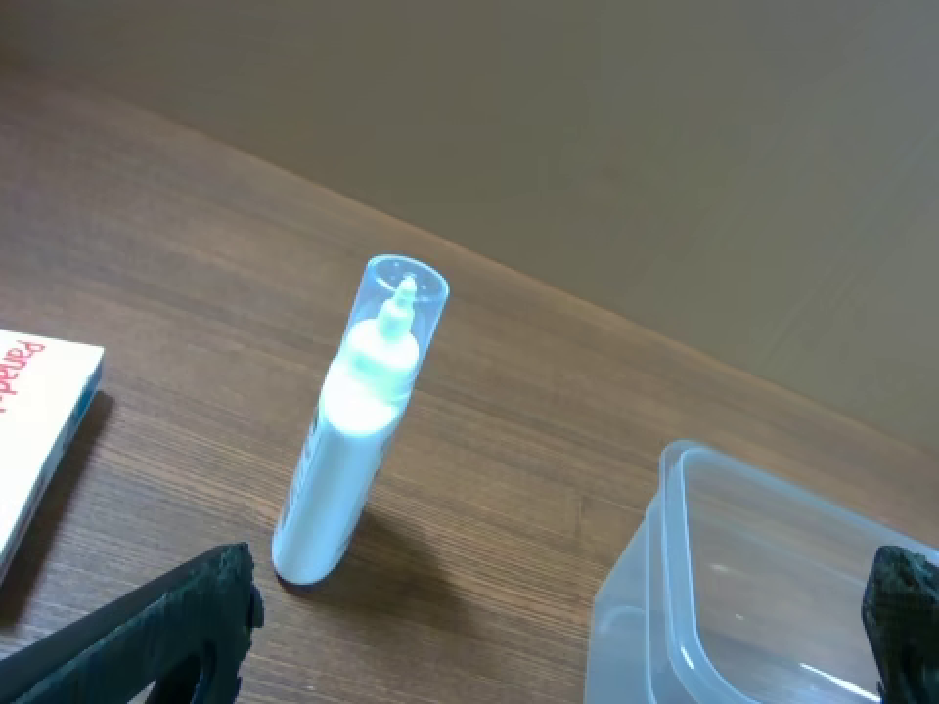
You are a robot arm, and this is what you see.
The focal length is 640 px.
how far forward must the claw go to be level with the white box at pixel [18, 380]
I need it in centimeters.
14.7cm
Current distance from fingertips to the bottle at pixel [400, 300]? I need it in centimeters.
14.8cm
Please estimate the fingertips' distance from the container at pixel [726, 626]. I need it in centimeters.
27.5cm
Do we move right or left to line up with the white box?
left
